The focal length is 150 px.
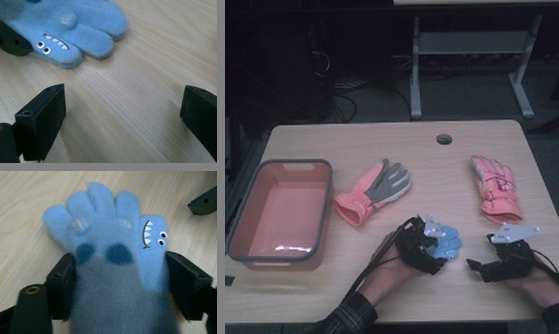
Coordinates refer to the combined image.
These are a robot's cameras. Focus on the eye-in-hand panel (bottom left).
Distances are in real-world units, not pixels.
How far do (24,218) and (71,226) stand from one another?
62 mm

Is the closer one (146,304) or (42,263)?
(146,304)

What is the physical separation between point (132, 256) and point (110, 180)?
9.4 cm

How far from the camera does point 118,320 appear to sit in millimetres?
68

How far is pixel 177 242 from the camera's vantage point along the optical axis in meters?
0.119

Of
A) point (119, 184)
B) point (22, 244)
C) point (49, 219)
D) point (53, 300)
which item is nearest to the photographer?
point (53, 300)

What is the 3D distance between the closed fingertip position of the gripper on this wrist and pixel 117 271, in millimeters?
35

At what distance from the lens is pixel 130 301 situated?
7.3 centimetres

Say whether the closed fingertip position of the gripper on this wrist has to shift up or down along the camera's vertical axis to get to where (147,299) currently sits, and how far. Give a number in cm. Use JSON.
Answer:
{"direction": "down", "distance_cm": 1.7}

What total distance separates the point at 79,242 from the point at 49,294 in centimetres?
3.5

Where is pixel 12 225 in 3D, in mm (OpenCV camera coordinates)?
(-82, -23, 124)

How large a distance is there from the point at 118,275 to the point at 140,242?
0.028 m

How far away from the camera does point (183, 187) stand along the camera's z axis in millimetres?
140

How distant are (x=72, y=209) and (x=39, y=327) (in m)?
0.075

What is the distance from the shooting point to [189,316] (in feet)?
0.233

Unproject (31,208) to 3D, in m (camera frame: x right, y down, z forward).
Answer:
(-0.069, -0.039, 0.131)

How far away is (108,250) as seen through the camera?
84 millimetres

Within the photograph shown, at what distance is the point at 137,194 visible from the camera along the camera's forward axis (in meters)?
0.137

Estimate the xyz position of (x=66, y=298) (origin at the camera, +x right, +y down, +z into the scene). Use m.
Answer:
(-0.020, 0.022, 0.070)

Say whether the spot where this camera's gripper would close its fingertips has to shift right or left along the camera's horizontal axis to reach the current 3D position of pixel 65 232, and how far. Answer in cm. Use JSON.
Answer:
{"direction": "left", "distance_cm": 3.7}

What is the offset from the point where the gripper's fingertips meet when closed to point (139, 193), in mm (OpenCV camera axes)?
(19, -63, 24)

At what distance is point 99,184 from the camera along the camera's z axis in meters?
0.110

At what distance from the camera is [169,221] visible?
0.414 ft

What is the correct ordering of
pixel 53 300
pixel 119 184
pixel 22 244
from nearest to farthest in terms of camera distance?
pixel 53 300
pixel 22 244
pixel 119 184

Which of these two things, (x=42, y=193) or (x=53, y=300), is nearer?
(x=53, y=300)

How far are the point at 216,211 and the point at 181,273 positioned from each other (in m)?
0.092
